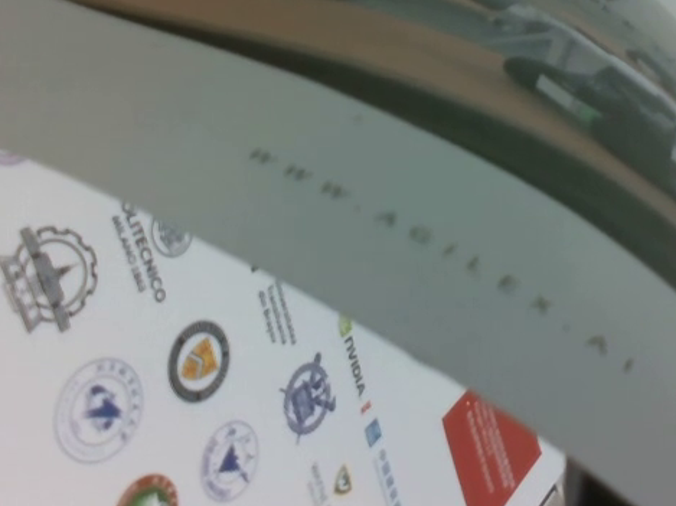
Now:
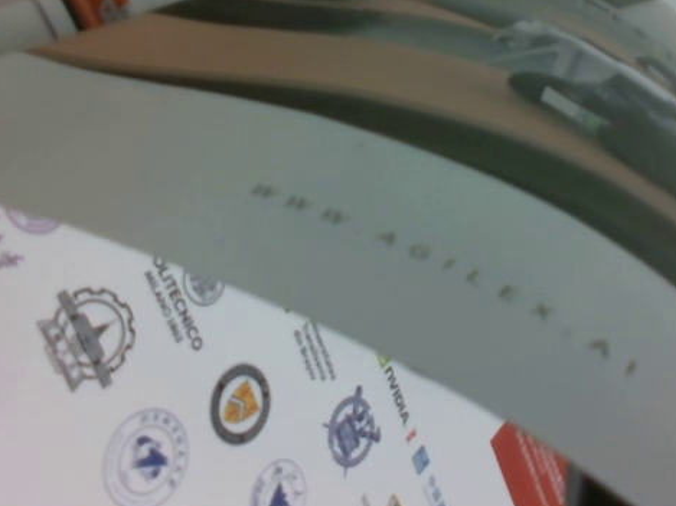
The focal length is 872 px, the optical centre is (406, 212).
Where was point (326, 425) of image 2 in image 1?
[283, 390]
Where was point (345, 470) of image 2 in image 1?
[298, 437]
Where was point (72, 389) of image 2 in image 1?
[29, 331]
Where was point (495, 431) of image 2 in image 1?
[447, 410]
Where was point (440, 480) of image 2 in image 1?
[390, 455]
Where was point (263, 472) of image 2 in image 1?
[216, 432]
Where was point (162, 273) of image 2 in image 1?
[129, 219]
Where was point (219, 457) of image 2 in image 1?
[174, 414]
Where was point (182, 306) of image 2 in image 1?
[147, 255]
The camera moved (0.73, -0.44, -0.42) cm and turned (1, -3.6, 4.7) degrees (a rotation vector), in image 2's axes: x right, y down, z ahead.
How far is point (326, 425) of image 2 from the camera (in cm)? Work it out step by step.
Same point in image 1: (283, 390)
Lens distortion: small
Without the rotation = (283, 390) rotated by (-1, 3.6, -4.7) degrees = (354, 412)
Parallax in x = 354 − 326 = 28 px
Pixels from centre = 354 − 406 = -52 px
Depth = (focal length × move right − pixels from centre × move ahead) / parallax = (872 × 0.73 − (-52) × (-0.42)) / 28 = (636.56 − 21.84) / 28 = 614.72 / 28 = 22.0 cm
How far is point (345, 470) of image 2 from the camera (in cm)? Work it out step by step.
Same point in image 1: (298, 437)
Lens distortion: small
Without the rotation = (298, 437) rotated by (-1, 3.6, -4.7) degrees = (372, 458)
Parallax in x = 372 − 345 = 27 px
Pixels from centre = 372 − 406 = -34 px
Depth = (focal length × move right − pixels from centre × move ahead) / parallax = (872 × 0.73 − (-34) × (-0.42)) / 27 = (636.56 − 14.28) / 27 = 622.28 / 27 = 23.0 cm
